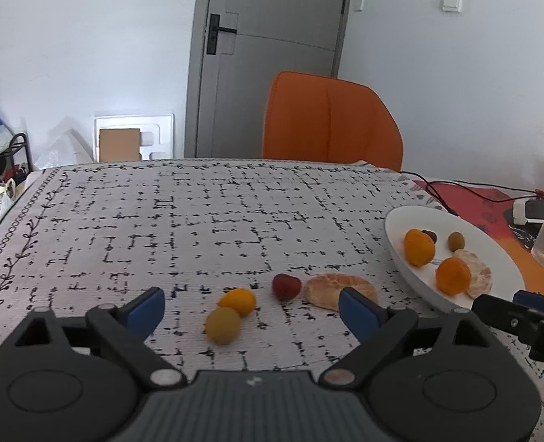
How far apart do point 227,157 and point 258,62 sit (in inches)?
24.02

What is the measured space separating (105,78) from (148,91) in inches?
10.81

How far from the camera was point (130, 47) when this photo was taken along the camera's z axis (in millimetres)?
1264

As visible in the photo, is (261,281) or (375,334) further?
(261,281)

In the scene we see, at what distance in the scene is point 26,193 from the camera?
0.323m

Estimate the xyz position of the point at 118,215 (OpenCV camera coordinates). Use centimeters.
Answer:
(-18.2, -0.6, 31.7)

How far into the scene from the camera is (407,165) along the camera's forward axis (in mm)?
1220

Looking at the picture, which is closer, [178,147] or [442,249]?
[442,249]

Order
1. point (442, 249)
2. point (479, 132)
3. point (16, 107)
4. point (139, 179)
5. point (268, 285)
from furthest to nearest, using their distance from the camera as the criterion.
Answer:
point (16, 107) > point (479, 132) > point (139, 179) > point (442, 249) > point (268, 285)

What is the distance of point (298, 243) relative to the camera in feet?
1.058

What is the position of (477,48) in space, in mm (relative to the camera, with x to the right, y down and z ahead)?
(759, -617, 736)

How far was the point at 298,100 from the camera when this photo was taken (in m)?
0.741

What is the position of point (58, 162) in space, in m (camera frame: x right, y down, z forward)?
(-1.106, -0.308, 1.227)

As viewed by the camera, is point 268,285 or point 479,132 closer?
point 268,285

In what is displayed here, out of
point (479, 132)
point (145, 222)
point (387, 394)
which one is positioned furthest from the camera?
point (479, 132)

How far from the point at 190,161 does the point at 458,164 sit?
0.968m

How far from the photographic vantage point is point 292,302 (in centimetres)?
25.4

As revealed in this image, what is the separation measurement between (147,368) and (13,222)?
0.356m

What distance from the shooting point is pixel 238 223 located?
1.106ft

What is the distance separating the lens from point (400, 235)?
335mm

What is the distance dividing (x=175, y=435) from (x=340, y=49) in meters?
1.945

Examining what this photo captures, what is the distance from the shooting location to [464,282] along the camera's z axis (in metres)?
0.263

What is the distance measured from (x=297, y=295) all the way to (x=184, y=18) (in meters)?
1.604
